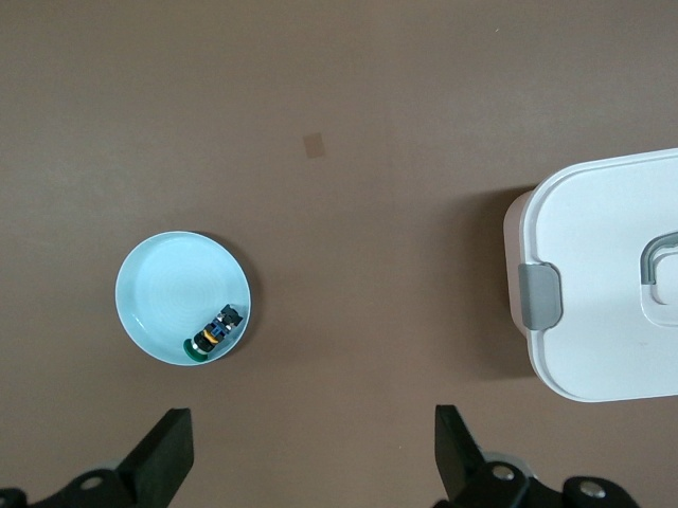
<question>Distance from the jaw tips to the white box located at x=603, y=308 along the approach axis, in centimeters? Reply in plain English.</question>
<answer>Counting only the direction the gripper points, the white box located at x=603, y=308 is ahead of the jaw tips by 22.2 centimeters.</answer>
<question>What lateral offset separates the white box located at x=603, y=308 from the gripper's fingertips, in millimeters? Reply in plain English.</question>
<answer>Lining my fingers up with the white box located at x=603, y=308 takes a sideways move of 257 millimeters right.</answer>
